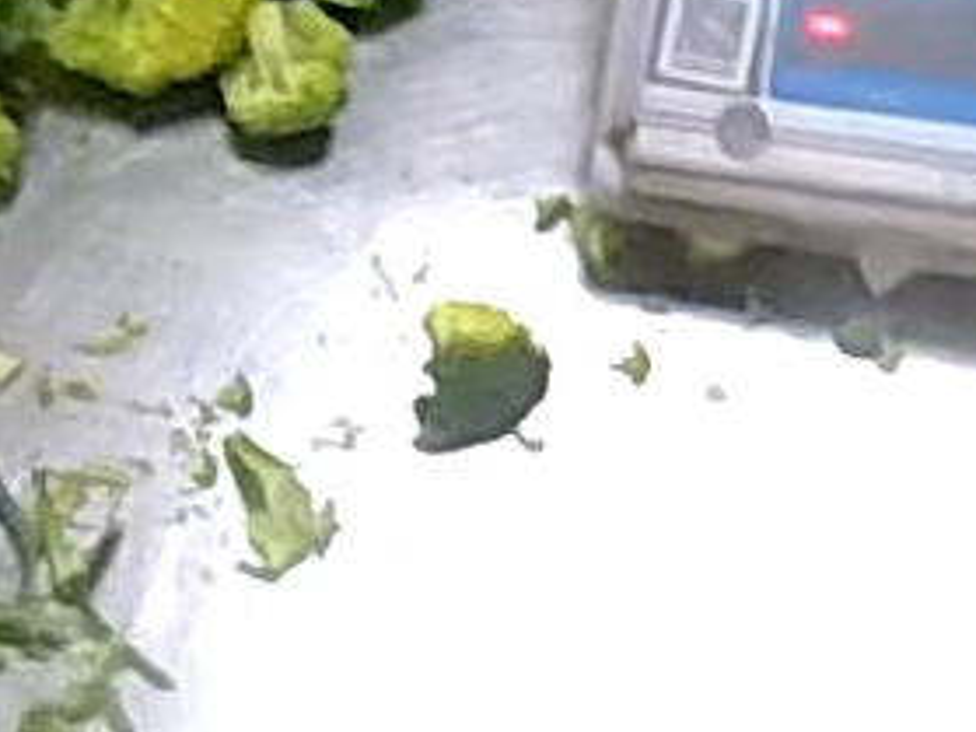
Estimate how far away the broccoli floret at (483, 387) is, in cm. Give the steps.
Edges: (470, 301), (470, 450)
Physical span ≈ 4.1 cm
Apparent span = 450 - 301 = 149 px
Focal length ≈ 2180 px
Distance = focal length * physical span / apparent span = 2180 * 4.1 / 149 = 60.0 cm
